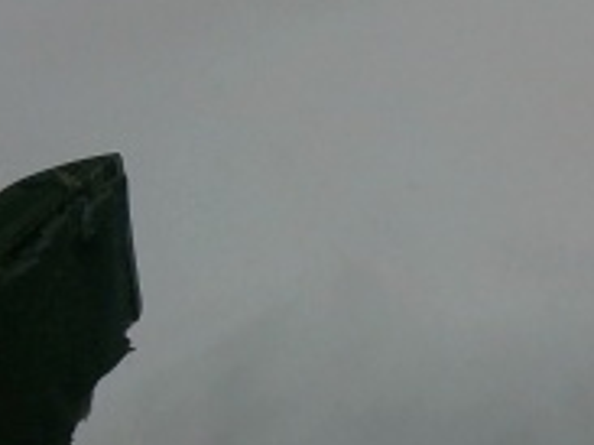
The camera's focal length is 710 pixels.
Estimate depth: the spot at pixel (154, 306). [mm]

That's 198 millimeters.

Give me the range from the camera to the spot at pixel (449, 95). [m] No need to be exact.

Somewhere near 0.24 meters.

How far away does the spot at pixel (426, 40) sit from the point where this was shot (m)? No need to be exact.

The camera is 0.26 meters from the spot at pixel (426, 40).

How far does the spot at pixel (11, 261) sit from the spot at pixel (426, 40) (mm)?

Around 217 millimeters.

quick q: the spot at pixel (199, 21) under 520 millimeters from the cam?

yes

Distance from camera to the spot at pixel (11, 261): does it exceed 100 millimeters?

no

